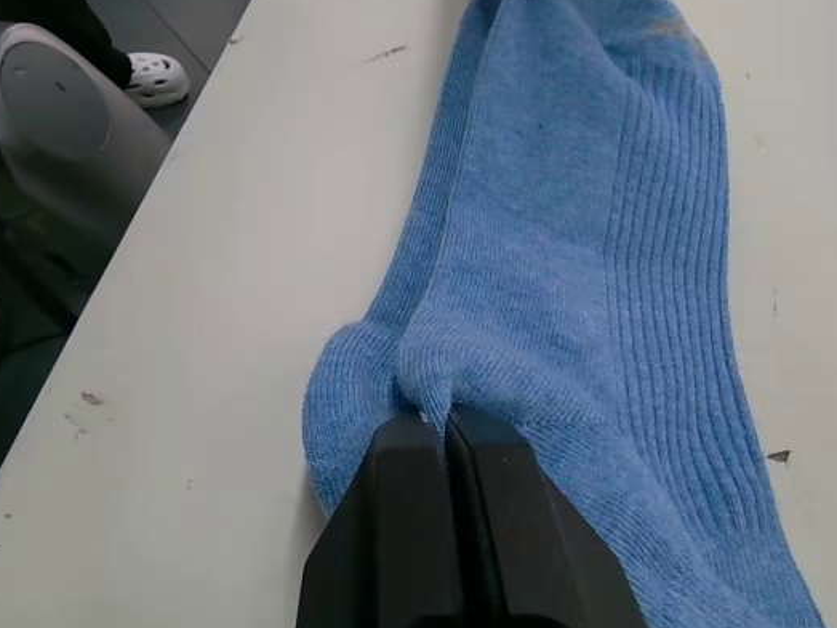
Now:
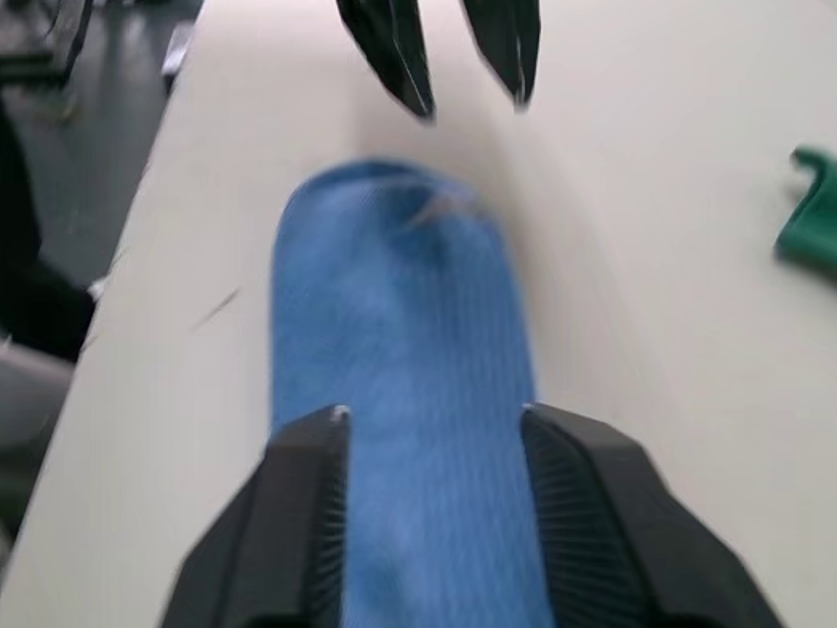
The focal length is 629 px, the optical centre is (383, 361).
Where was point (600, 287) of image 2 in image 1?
[801, 173]
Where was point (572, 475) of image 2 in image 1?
on the gripper
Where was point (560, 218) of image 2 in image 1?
[772, 90]
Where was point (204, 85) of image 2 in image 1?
out of view
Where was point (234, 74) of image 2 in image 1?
out of view
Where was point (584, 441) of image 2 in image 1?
on the gripper
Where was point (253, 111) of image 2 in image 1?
out of view
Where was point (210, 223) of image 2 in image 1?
out of view
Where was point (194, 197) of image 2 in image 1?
out of view
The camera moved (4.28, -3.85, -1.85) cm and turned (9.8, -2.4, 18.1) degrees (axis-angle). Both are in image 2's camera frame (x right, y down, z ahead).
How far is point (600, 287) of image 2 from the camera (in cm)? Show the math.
Same point in image 1: (801, 173)
Lens distortion: too large to triangulate
Depth by eye ~ 21.3 cm
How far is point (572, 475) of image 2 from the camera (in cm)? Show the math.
Same point in image 1: it moves with the camera, so can't triangulate
Depth by eye ~ 7.8 cm
